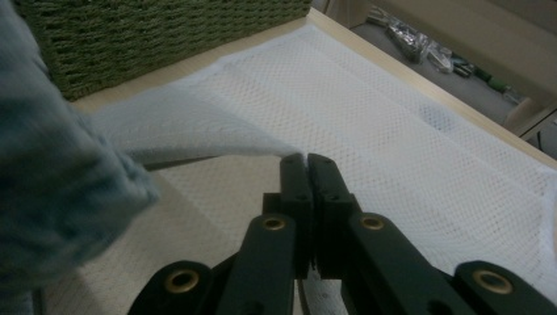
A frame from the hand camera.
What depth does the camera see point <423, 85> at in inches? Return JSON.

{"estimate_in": 16.6}

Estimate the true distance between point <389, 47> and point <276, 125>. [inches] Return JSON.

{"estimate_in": 77.5}

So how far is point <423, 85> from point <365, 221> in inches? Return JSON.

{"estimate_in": 16.4}

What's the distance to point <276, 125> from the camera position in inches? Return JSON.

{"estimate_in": 11.5}

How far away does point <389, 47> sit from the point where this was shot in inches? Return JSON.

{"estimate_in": 77.0}

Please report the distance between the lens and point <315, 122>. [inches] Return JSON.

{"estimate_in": 12.2}

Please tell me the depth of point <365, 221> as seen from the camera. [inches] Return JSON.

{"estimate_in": 2.8}

